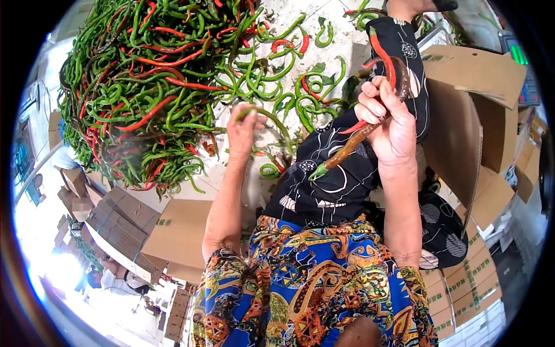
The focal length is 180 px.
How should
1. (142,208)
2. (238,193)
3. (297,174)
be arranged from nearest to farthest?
1. (297,174)
2. (238,193)
3. (142,208)

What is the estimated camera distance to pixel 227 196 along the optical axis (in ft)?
1.205

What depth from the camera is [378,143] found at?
22.1cm

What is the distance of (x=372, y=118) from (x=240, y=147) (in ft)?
0.872

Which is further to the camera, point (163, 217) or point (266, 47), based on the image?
point (163, 217)

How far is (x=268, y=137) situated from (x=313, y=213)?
329mm

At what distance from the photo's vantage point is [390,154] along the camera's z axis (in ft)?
0.698

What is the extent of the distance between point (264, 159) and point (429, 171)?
2.296 ft

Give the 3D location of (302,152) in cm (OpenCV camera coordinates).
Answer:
(4.4, -5.1, 39.8)

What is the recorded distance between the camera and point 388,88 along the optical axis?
0.167 m

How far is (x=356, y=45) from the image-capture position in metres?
0.372

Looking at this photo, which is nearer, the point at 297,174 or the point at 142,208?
the point at 297,174

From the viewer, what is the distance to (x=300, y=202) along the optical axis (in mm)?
313

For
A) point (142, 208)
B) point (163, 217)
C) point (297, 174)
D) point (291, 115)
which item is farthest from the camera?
point (142, 208)

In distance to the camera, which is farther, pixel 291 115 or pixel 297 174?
pixel 291 115

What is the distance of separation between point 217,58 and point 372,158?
1.553 feet

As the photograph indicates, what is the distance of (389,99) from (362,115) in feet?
0.144

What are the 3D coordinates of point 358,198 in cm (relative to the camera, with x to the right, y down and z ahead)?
(14.1, 4.4, 30.9)

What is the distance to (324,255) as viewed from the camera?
0.767 feet

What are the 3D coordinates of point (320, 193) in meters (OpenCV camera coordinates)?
(0.063, 0.031, 0.294)

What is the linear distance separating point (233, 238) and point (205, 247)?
0.066 metres

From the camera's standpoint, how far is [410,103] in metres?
0.212

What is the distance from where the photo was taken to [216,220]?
35.4 centimetres
